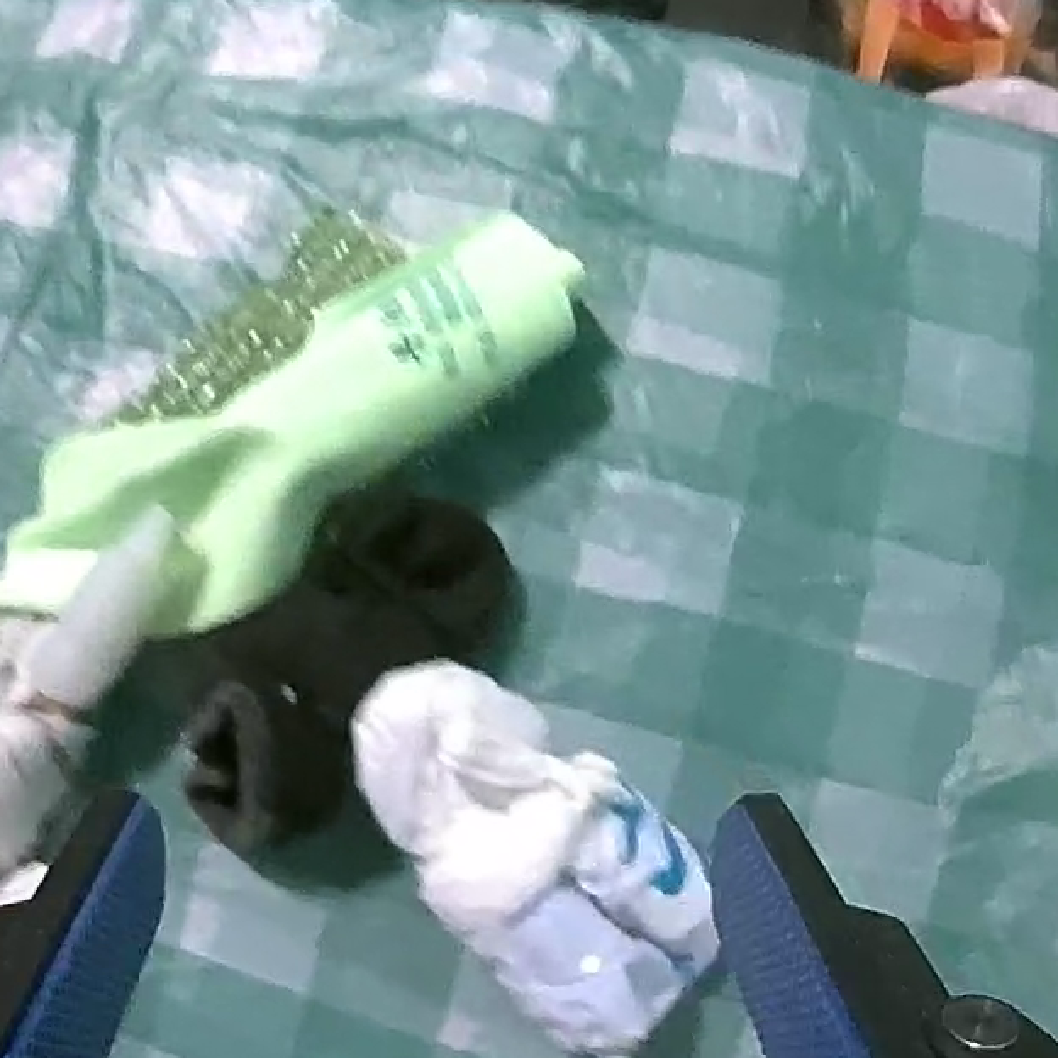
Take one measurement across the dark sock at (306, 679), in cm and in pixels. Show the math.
Physical size ≈ 9.5 cm
Opposite edges: (193, 806), (461, 507)
Apparent size = √((461 - 193)² + (806 - 507)²) = 402 px
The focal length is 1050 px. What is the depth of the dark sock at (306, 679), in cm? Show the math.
Depth = focal length × physical size / apparent size = 1050 × 9.5 / 402 = 24.8 cm
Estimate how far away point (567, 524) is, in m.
0.250
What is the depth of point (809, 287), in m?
0.249
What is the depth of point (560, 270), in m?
0.231
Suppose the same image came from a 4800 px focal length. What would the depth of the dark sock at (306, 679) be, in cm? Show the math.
Depth = focal length × physical size / apparent size = 4800 × 9.5 / 402 = 113.4 cm
